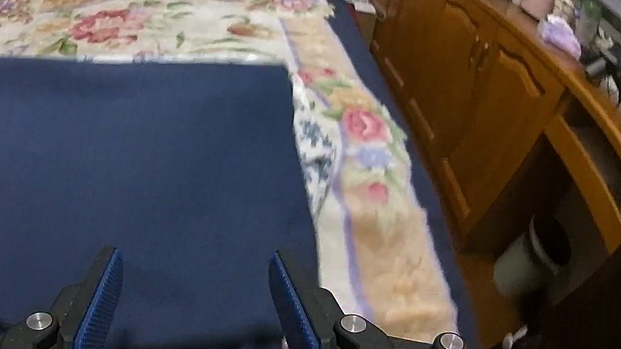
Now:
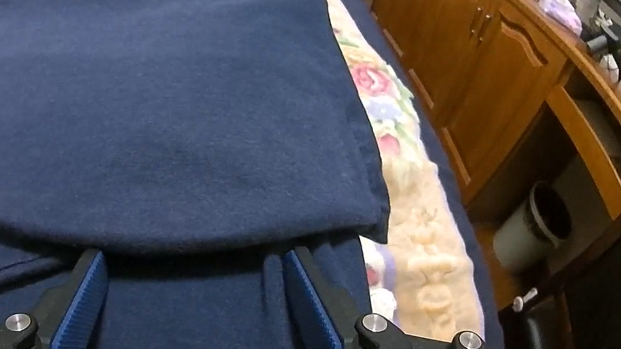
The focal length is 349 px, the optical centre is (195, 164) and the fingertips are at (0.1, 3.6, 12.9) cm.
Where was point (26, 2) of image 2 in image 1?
[18, 82]
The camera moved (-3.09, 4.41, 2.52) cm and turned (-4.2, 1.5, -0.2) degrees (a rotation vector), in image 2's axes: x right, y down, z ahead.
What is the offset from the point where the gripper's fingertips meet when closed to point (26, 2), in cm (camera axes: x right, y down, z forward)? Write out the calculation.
Same point in image 1: (18, 82)
Lens distortion: too large to triangulate
Estimated depth ≈ 25.0 cm
Right of the camera ≈ -14.4 cm
Down from the camera ≈ -13.9 cm
From the fingertips = (right, down, depth) - fingertips = (-14.4, -13.9, 25.0) - (0.1, 3.6, 12.9) = (-14.5, -17.5, 12.1) cm
Would closing now pinch that exact spot? no
